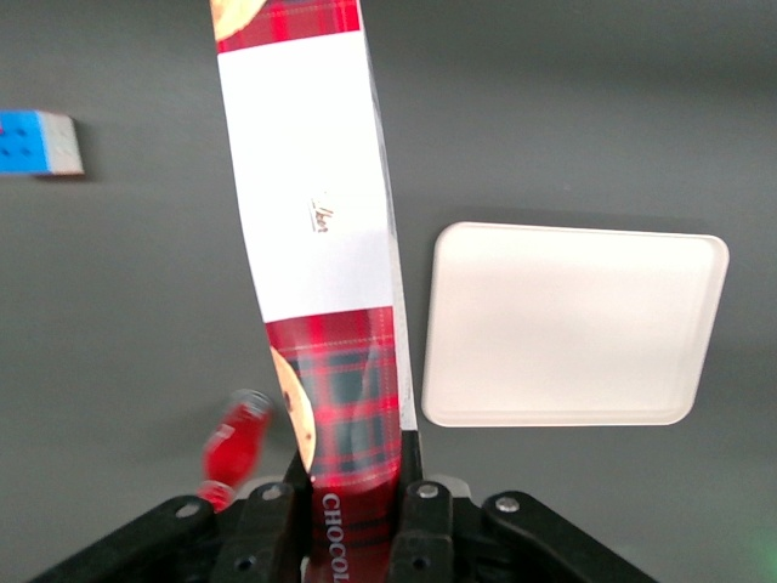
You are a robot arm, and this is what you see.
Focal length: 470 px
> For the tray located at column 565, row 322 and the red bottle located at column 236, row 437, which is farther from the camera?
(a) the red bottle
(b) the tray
b
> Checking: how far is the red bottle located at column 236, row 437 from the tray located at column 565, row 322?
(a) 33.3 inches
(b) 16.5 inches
b
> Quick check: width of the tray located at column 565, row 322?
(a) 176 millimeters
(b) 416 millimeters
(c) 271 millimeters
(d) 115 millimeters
c
